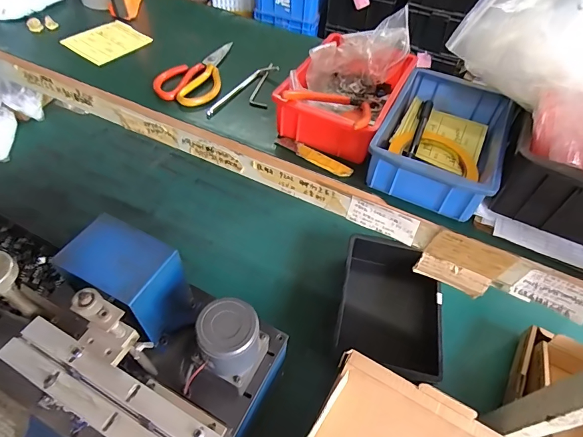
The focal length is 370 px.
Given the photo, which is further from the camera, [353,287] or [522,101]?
[353,287]

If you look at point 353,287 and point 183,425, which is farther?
point 353,287

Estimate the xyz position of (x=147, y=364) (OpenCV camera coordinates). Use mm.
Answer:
(-196, 199, 510)

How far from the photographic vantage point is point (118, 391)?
408 mm

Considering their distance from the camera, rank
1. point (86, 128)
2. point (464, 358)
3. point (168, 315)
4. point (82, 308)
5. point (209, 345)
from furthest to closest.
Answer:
point (86, 128) → point (464, 358) → point (168, 315) → point (209, 345) → point (82, 308)

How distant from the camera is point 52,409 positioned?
50.7cm

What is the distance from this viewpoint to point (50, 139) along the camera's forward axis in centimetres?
112.3

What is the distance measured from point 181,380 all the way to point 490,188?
1.514 feet

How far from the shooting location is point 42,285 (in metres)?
0.801

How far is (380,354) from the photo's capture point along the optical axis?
34.21 inches

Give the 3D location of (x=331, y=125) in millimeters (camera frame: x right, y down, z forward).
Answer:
(47, -111, 445)

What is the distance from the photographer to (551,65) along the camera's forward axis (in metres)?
0.357

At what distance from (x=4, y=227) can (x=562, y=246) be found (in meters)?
1.048

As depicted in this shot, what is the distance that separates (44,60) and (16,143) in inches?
22.84

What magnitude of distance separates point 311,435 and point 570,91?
0.548 m

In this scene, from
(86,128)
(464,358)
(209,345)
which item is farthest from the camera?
(86,128)

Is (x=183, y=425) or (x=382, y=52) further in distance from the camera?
(x=382, y=52)

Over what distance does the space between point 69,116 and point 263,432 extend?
1.100 meters

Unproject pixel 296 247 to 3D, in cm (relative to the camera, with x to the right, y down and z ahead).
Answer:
(1.1, 7.0, 90.4)

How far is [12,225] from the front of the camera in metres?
0.860

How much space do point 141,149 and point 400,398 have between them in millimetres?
967

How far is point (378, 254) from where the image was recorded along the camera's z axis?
2.827 feet

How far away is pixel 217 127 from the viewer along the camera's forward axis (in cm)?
49.5
